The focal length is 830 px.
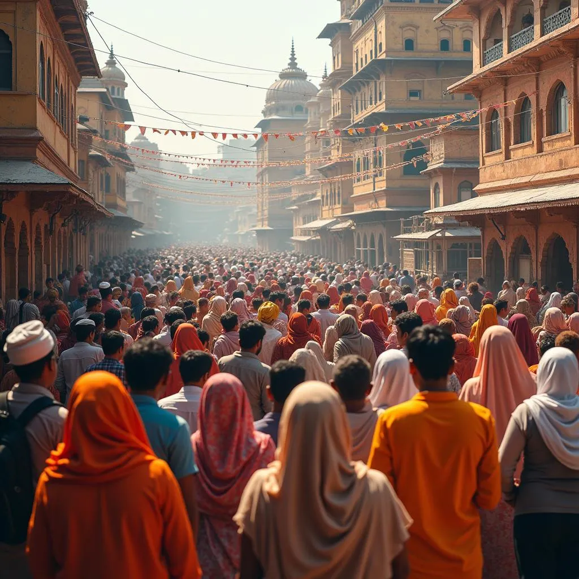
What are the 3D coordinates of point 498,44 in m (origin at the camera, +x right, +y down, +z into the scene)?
(5.92, -6.93, 23.36)

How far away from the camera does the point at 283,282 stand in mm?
18297

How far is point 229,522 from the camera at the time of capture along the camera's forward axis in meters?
3.79

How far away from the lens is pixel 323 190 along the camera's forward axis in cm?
5894

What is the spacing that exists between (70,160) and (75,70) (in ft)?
9.80

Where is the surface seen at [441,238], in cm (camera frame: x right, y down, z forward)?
(549, -185, 2981)

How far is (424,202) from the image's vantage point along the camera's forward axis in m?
40.5

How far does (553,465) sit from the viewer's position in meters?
4.05

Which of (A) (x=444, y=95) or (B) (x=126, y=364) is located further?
(A) (x=444, y=95)

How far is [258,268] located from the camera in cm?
3322

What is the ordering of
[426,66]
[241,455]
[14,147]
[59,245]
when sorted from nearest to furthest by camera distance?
1. [241,455]
2. [14,147]
3. [59,245]
4. [426,66]

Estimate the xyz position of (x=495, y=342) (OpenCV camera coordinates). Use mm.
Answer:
(1231, 316, 4938)

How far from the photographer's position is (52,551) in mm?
3115

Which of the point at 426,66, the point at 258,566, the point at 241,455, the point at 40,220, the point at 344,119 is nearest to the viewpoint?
the point at 258,566

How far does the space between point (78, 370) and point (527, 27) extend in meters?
18.7

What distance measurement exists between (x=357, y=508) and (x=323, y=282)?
1494 centimetres

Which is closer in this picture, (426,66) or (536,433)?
(536,433)

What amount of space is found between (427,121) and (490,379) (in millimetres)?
20404

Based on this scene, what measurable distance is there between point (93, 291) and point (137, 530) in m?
12.4

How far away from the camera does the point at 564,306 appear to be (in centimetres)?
1102

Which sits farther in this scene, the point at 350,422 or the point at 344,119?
the point at 344,119

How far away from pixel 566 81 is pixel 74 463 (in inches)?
748

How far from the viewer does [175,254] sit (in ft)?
201
